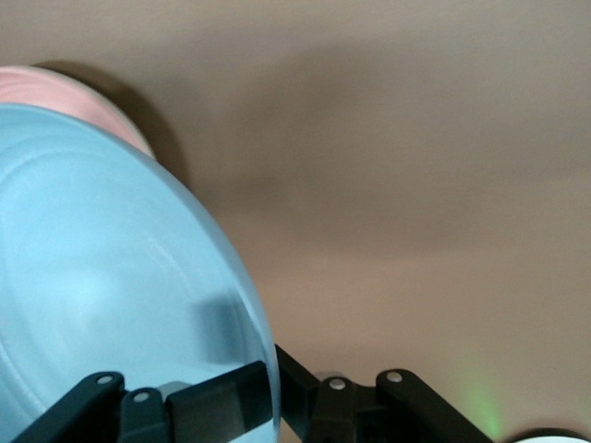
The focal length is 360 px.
How far away from the viewer does the light blue plate @ (x=102, y=278) sit in inches? Just the number. 6.3
What's the depth of the pink plate @ (x=102, y=101) in this frame in inches? Just the number. 11.5
Where along the depth axis is the surface at (x=428, y=213), counting from the camera in inches? Just the number. 13.6
Estimate depth: the surface at (x=445, y=424). Measure in inches. Just the number. 3.5
Which of the surface at (x=413, y=159) and the surface at (x=227, y=339) is at the greater distance from the camera? surface at (x=413, y=159)
What's the distance from my viewpoint to the surface at (x=276, y=105) in inches? Just the number. 12.1
Under 4 inches from the camera, the surface at (x=44, y=301)? No.
Guess how far the surface at (x=297, y=428) is from the lens. Measure in inches. Just the number. 3.5
